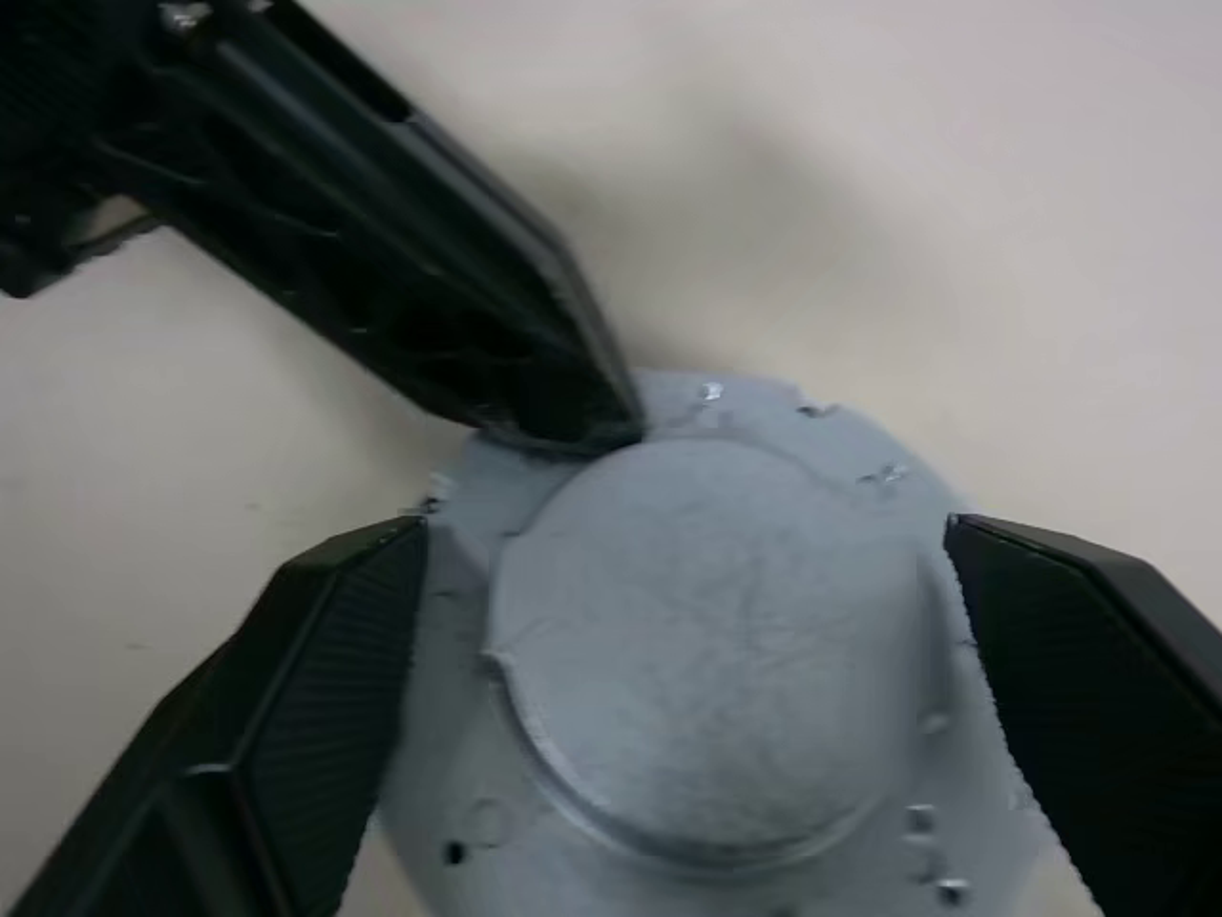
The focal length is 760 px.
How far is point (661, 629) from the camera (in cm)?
9.0
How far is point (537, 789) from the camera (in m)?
0.08
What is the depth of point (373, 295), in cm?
9.1
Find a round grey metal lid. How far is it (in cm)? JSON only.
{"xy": [711, 625], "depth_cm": 9.0}
